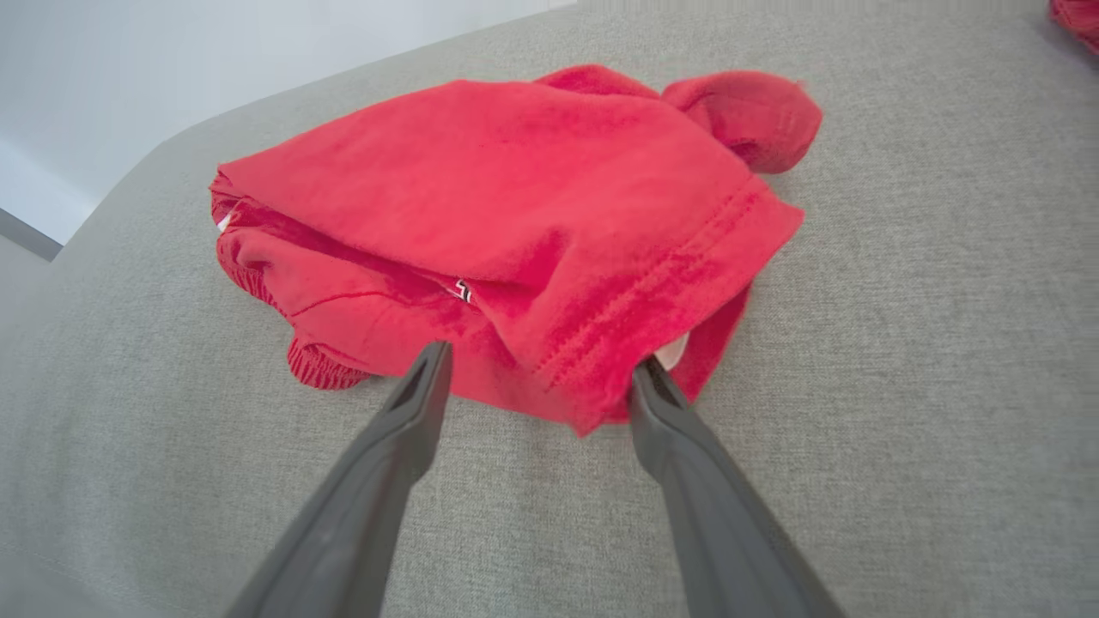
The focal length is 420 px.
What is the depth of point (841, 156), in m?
0.17
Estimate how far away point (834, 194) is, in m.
0.17
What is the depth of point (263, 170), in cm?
21.6
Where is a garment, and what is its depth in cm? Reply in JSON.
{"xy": [539, 221], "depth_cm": 13.3}
